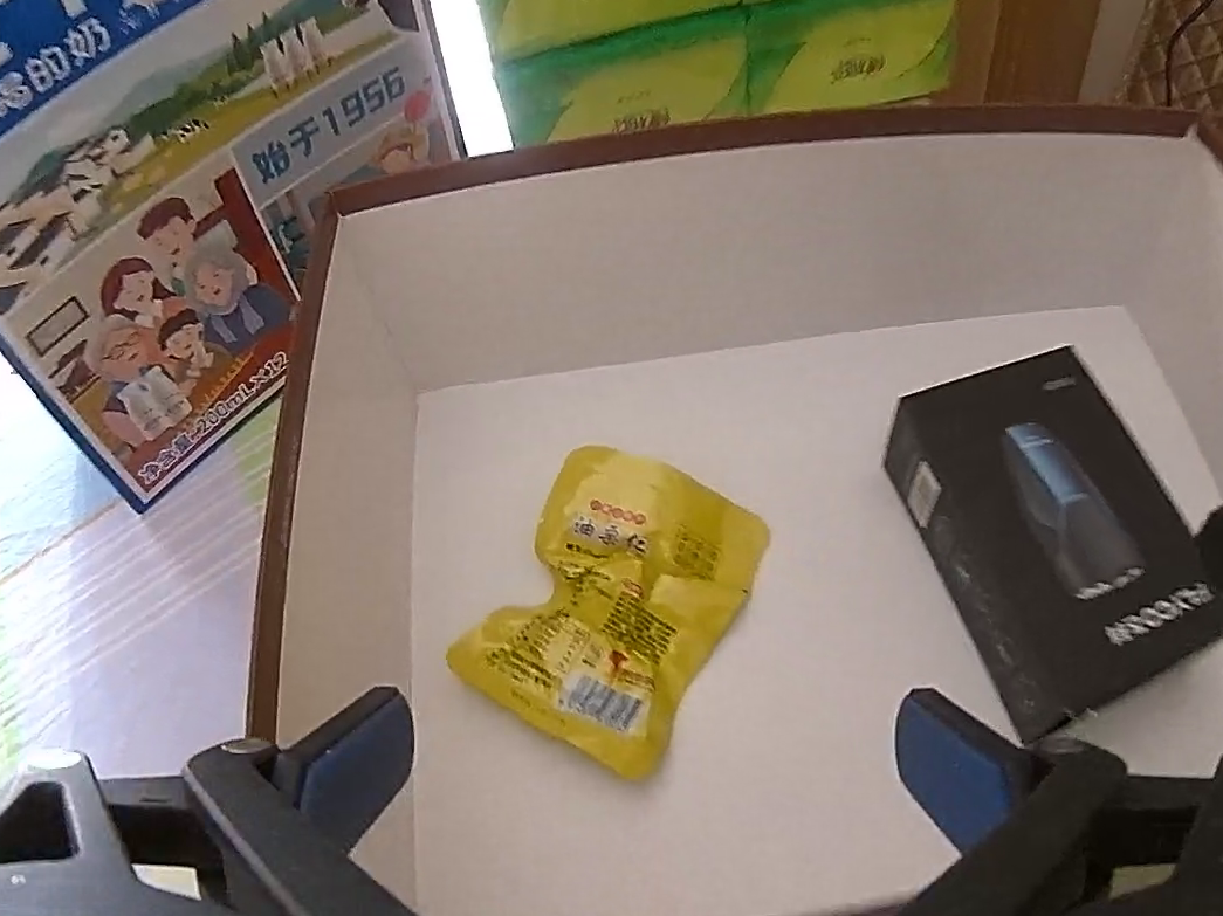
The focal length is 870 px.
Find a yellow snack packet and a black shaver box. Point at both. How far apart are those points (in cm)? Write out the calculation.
Yellow snack packet: pixel (650, 558), depth ≈ 30.7 cm
Black shaver box: pixel (1066, 558), depth ≈ 26.3 cm
Gap in the image plane ≈ 13.7 cm
Depth gap = 30.7 − 26.3 = 4.4 cm
Straight-line distance = √(gap in the image plane² + depth gap²) = √(13.7² + 4.4²) = 14.4 cm
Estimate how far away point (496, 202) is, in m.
0.295
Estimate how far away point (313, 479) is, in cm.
23.7
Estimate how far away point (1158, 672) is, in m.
0.240
